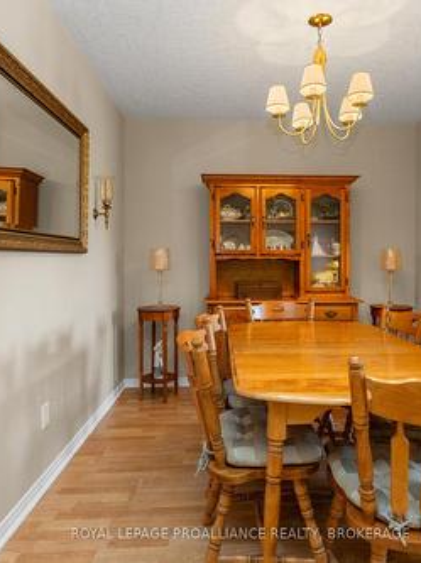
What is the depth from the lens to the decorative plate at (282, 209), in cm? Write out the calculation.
Edge pixels: (266, 208), (294, 208)
Physical span across the line of sight ≈ 24.4 cm
Apparent span = 294 - 266 = 28 px
Focal length ≈ 460 px
Distance from the camera = focal length · physical span / apparent span = 460 · 24.4 / 28 = 400.9 cm
